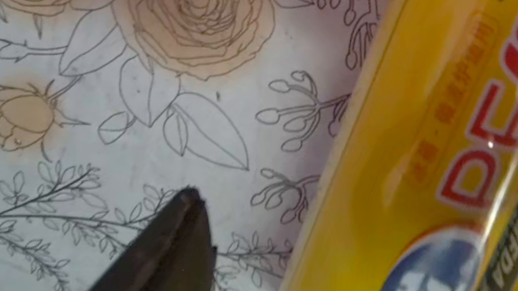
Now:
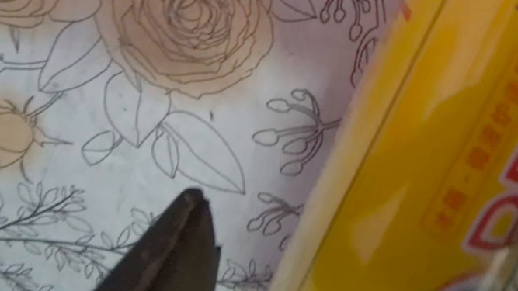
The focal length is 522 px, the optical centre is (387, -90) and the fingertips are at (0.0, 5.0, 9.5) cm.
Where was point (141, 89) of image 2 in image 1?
[154, 72]
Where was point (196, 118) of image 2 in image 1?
[204, 99]
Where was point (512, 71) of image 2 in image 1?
[470, 35]
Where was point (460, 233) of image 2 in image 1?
[433, 182]
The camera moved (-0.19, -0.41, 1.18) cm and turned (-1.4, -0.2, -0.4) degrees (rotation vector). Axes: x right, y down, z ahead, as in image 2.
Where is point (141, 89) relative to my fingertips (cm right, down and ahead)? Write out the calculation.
In image 1: (154, 72)
Lens distortion: small
Without the rotation = (154, 72) rotated by (1.4, 0.2, 0.4) degrees = (157, 56)
Disparity in y = 56 - 89 = -33 px
Pixels from centre = 56 - (-90) = 146 px
Depth = (focal length * move down - pixels from centre * move ahead) / disparity = (522 * (-0.41) - 146 * 1.18) / (-33) = (-214.02 - 172.28) / (-33) = -386.3 / (-33) = 11.7 cm
Right of the camera: about -5.5 cm
Down from the camera: about 3.8 cm
From the fingertips = (right, down, depth) - fingertips = (-5.5, 3.8, 11.7) - (0.0, 5.0, 9.5) = (-5.5, -1.2, 2.2) cm
Between the fingers? no
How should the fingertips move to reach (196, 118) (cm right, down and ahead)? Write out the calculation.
In image 1: (204, 99)
Lens distortion: small
Without the rotation = (204, 99) rotated by (1.4, 0.2, 0.4) degrees = (206, 83)
Disparity in y = 83 - 118 = -35 px
Pixels from centre = 83 - (-90) = 173 px
Depth = (focal length * move down - pixels from centre * move ahead) / disparity = (522 * (-0.41) - 173 * 1.18) / (-35) = (-214.02 - 204.14) / (-35) = -418.16 / (-35) = 11.9 cm
Right of the camera: about -4.3 cm
Down from the camera: about 4.4 cm
From the fingertips = (right, down, depth) - fingertips = (-4.3, 4.4, 11.9) - (0.0, 5.0, 9.5) = (-4.3, -0.6, 2.4) cm
Between the fingers? no
